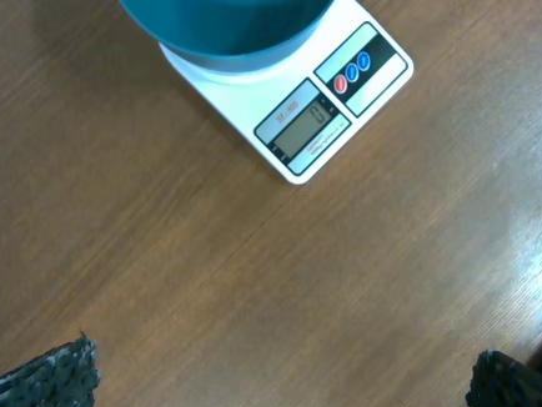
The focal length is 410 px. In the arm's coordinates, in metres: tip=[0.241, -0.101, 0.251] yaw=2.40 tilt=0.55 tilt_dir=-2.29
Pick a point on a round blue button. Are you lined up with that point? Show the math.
Round blue button: at (362, 60)
Where the gripper would land: (292, 291)
Error right in the image ≈ 0.059 m
Error up in the image ≈ 0.201 m
Image right, in the arm's axes = (cos(yaw), sin(yaw)) = (cos(2.40), sin(2.40)) = (-0.737, 0.675)
Image up, in the arm's axes = (-sin(yaw), cos(yaw)) = (-0.675, -0.737)
Move = error right × image right + error up × image up = 0.059 × (-0.737, 0.675) + 0.201 × (-0.675, -0.737) = (-0.179, -0.108) m
Goal = tip + move = (0.241, -0.101) + (-0.179, -0.108) = (0.062, -0.209) m
Distance to move = √((-0.179)² + (-0.108)²) = 0.209 m
Lined up (within 0.02 m)? 0.209 ≥ 0.02, so no
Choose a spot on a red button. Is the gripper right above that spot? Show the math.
Red button: at (341, 83)
Where the gripper would land: (292, 291)
Error right in the image ≈ 0.040 m
Error up in the image ≈ 0.180 m
Image right, in the arm's axes = (cos(yaw), sin(yaw)) = (cos(2.40), sin(2.40)) = (-0.737, 0.675)
Image up, in the arm's axes = (-sin(yaw), cos(yaw)) = (-0.675, -0.737)
Move = error right × image right + error up × image up = 0.040 × (-0.737, 0.675) + 0.180 × (-0.675, -0.737) = (-0.151, -0.106) m
Goal = tip + move = (0.241, -0.101) + (-0.151, -0.106) = (0.090, -0.207) m
Distance to move = √((-0.151)² + (-0.106)²) = 0.184 m
Lined up (within 0.02 m)? 0.184 ≥ 0.02, so no
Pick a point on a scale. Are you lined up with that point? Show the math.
Scale: at (296, 105)
Where the gripper would land: (292, 291)
Error right in the image ≈ 0.002 m
Error up in the image ≈ 0.159 m
Image right, in the arm's axes = (cos(yaw), sin(yaw)) = (cos(2.40), sin(2.40)) = (-0.737, 0.675)
Image up, in the arm's axes = (-sin(yaw), cos(yaw)) = (-0.675, -0.737)
Move = error right × image right + error up × image up = 0.002 × (-0.737, 0.675) + 0.159 × (-0.675, -0.737) = (-0.109, -0.116) m
Goal = tip + move = (0.241, -0.101) + (-0.109, -0.116) = (0.132, -0.217) m
Distance to move = √((-0.109)² + (-0.116)²) = 0.159 m
Lined up (within 0.02 m)? 0.159 ≥ 0.02, so no
